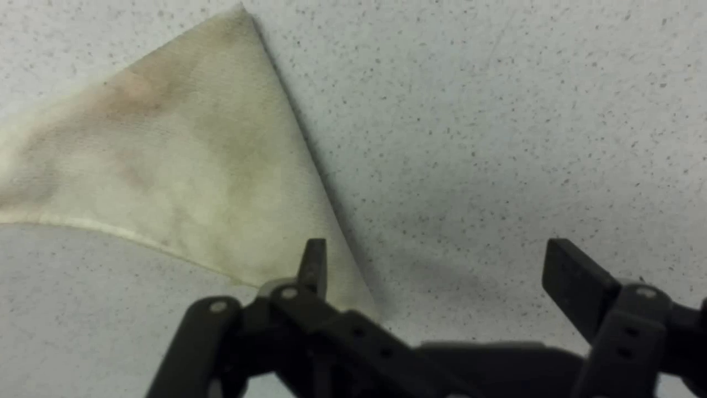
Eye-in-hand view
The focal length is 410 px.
Operator: How far from the camera would you say the spot at (210, 26) is? [cm]
Robot: Roughly 19.9 cm
Operator: Calculate the distance from the spot at (210, 26) to the spot at (21, 29). [cm]
Robot: Roughly 10.2 cm
Operator: Which is at less depth: the spot at (93, 343) or the spot at (21, 29)?
Robot: The spot at (21, 29)
Operator: Tell me which of the spot at (420, 38) and the spot at (24, 268) sits nearer to the lens.
Robot: The spot at (420, 38)
Operator: Now find how far the spot at (289, 312) is from the spot at (24, 268). [cm]
Robot: Roughly 26.1 cm
Operator: Let me know the depth of the spot at (103, 152). [cm]
Robot: Roughly 22.0 cm
Operator: Estimate how far from the lens the spot at (289, 312) is. [cm]
Robot: Roughly 10.7 cm
